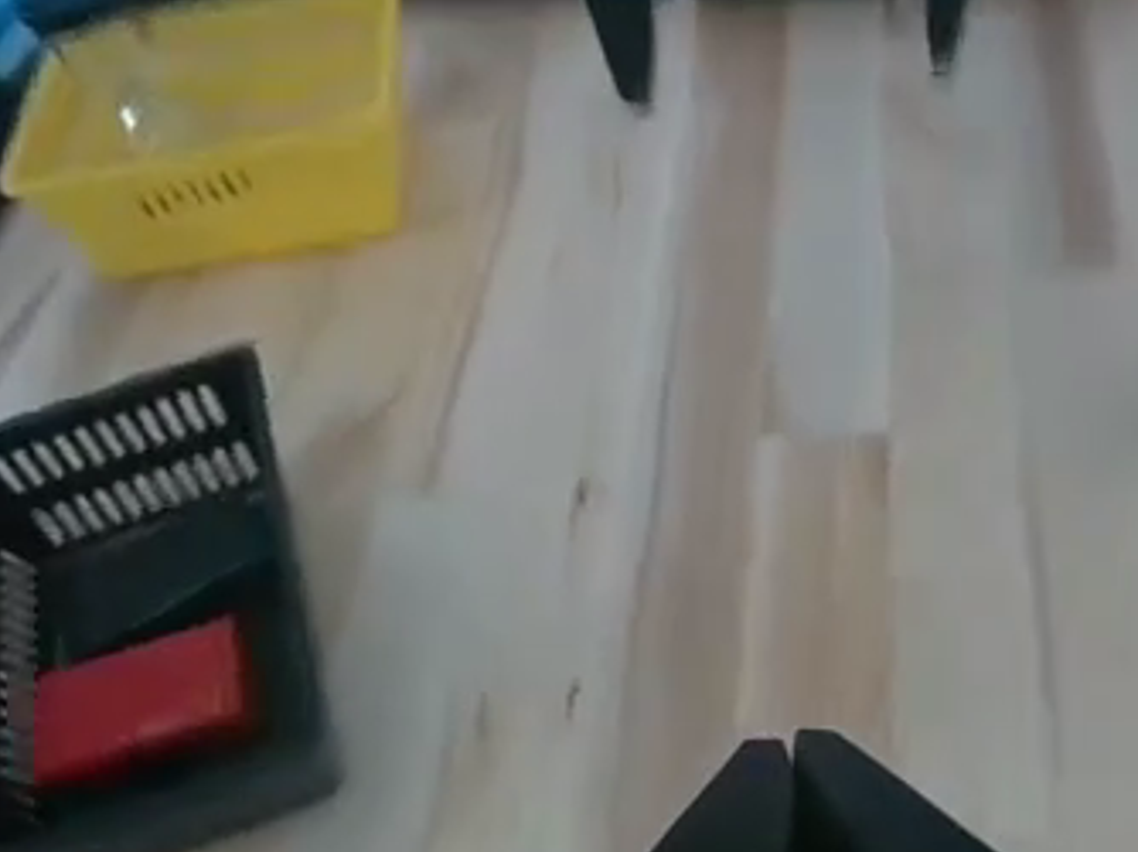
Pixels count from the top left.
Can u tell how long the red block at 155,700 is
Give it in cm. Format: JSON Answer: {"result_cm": 6}
